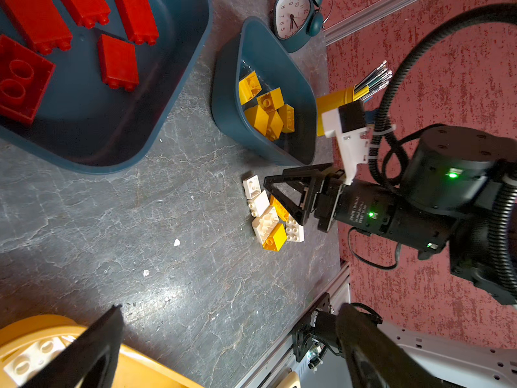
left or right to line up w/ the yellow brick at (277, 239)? right
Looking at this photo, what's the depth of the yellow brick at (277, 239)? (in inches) 15.4
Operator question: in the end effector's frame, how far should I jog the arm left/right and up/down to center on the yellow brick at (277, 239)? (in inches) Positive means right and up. [3.4, -6.2]
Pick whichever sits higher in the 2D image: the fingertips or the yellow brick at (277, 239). the yellow brick at (277, 239)
